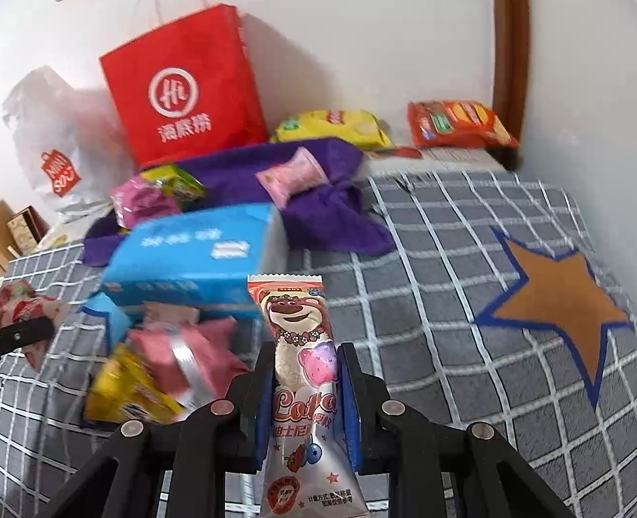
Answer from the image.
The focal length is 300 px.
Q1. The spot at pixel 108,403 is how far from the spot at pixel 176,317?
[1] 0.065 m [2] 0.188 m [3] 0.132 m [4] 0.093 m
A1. 4

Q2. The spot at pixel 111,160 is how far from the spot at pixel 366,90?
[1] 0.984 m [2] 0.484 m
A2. 2

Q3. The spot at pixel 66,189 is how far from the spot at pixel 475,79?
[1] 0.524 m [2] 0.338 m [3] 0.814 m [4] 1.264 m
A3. 3

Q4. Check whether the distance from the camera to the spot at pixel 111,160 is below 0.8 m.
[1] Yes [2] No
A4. 1

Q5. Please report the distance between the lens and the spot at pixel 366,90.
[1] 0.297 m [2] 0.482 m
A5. 2

